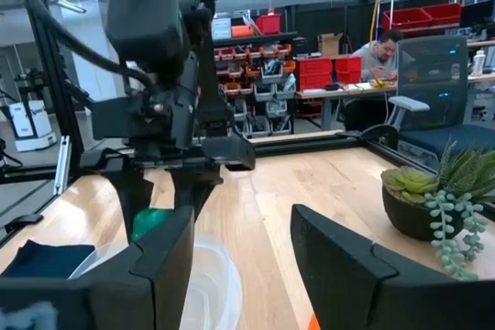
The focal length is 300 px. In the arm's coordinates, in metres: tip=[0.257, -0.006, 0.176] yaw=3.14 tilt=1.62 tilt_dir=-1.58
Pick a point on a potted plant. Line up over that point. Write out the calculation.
Potted plant: pixel (433, 204)
Spot straight below the gripper: below the picture
Error right in the picture ≈ 0.230 m
Error up in the picture ≈ 0.209 m
Picture right, in the arm's axes = (cos(yaw), sin(yaw)) = (cos(3.14), sin(3.14)) = (-1.000, 0.002)
Picture up, in the arm's axes = (-sin(yaw), cos(yaw)) = (-0.002, -1.000)
Move = error right * picture right + error up * picture up = 0.230 * (-1.000, 0.002) + 0.209 * (-0.002, -1.000) = (-0.230, -0.209) m
New position = tip + move = (0.257, -0.006) + (-0.230, -0.209) = (0.027, -0.215) m
Length of the move = sqrt((-0.230)^2 + (-0.209)^2) = 0.311 m
Lined up before moving (within 0.02 m)? 0.311 >= 0.02, so no
